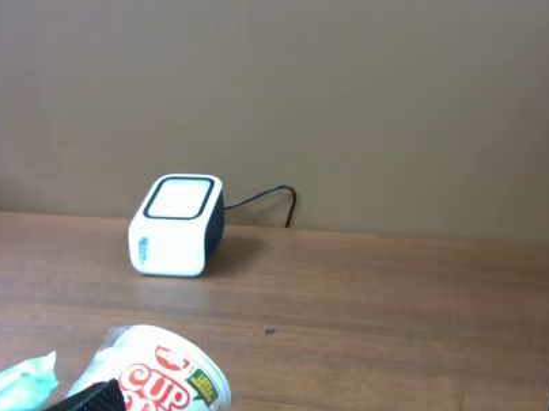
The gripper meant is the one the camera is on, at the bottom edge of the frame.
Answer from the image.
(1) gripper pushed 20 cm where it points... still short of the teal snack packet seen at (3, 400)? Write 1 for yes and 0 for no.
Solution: 0
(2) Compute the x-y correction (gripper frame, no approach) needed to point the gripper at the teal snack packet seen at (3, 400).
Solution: 225 mm left; 148 mm down
